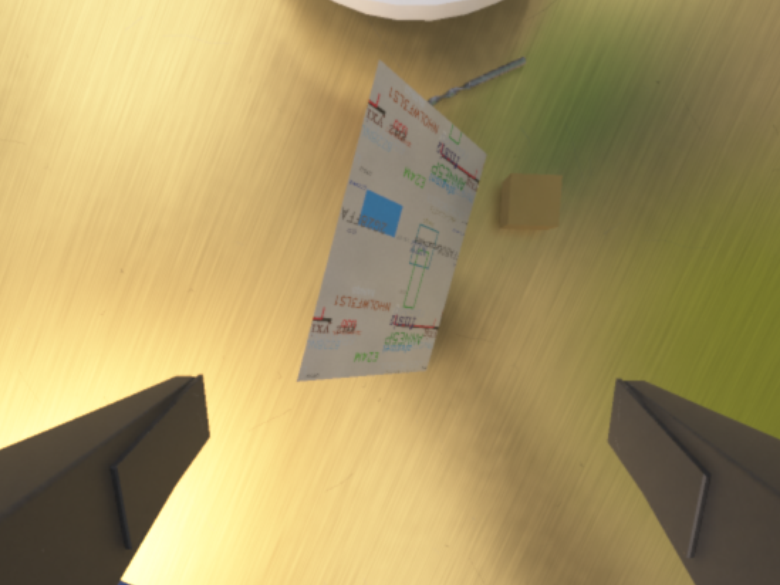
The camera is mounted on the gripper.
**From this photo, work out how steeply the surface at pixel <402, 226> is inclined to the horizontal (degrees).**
around 60°

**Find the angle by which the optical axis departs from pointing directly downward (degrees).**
around 4°

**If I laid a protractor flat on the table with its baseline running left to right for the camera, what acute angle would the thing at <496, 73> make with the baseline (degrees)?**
around 23°

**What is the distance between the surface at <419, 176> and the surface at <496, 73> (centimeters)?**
around 7 centimetres

